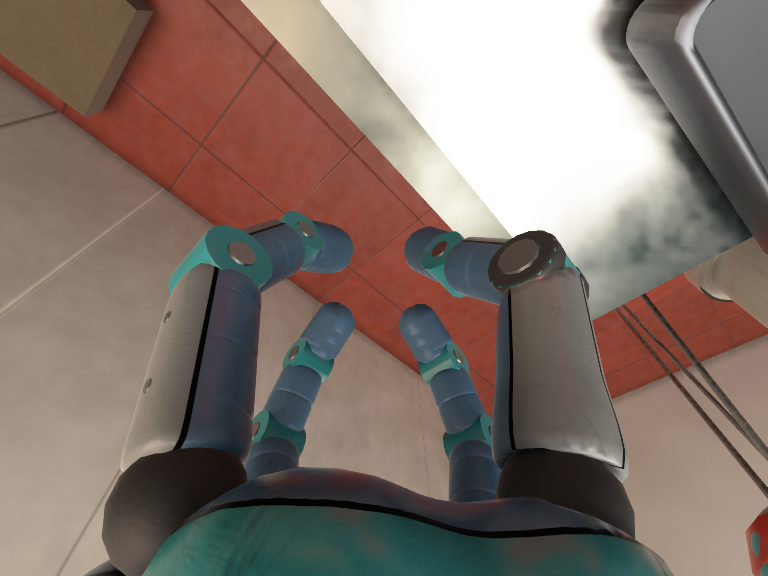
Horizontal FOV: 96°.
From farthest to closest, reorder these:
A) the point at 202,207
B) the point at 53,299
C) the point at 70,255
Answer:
the point at 202,207
the point at 70,255
the point at 53,299

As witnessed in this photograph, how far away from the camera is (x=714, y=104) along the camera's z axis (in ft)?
0.411

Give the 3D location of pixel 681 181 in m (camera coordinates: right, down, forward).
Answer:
(0.152, -0.054, 0.178)

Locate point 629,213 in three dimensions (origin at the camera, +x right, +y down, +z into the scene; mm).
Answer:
(133, -40, 188)

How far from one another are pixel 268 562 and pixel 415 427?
1.421m

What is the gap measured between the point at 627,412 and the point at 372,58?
78.74 inches

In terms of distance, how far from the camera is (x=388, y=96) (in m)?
0.190

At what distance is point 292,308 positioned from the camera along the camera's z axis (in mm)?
1198

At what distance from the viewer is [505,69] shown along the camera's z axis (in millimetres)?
148

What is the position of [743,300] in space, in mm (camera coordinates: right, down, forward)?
(423, 15, 409)

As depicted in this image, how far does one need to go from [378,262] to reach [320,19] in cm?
106.0

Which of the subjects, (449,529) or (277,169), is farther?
(277,169)

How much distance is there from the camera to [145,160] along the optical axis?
101.4 centimetres

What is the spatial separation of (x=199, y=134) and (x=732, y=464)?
213.9 centimetres

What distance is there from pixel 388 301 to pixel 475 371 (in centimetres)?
57.5

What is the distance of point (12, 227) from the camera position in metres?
0.697

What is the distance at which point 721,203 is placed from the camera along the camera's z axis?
185 millimetres

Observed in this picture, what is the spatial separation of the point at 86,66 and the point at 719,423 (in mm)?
2352

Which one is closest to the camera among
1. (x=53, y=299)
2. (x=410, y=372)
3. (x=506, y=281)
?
(x=506, y=281)

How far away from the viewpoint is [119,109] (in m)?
0.933

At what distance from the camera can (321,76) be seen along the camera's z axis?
18.4cm

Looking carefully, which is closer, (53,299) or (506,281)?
(506,281)
